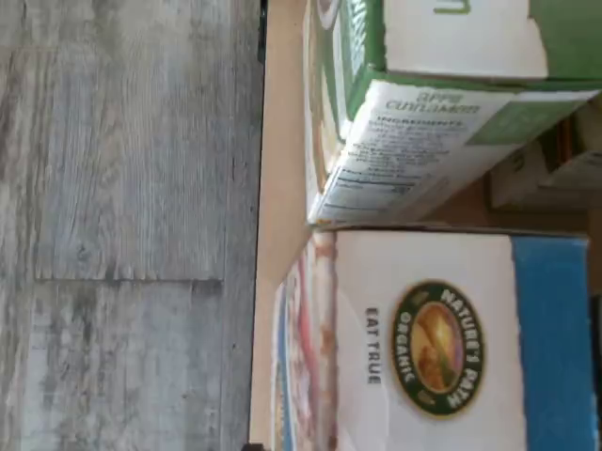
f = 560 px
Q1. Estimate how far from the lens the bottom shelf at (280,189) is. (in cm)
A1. I'd say 34.2 centimeters.

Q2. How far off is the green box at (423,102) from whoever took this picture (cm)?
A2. 15.2 centimeters or so.

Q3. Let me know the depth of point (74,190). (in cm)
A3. Approximately 41.8 centimeters.

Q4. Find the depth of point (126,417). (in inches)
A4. 15.3 inches from the camera.

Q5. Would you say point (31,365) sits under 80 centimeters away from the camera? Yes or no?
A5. yes

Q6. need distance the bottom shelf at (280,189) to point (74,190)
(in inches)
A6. That's roughly 6.8 inches.

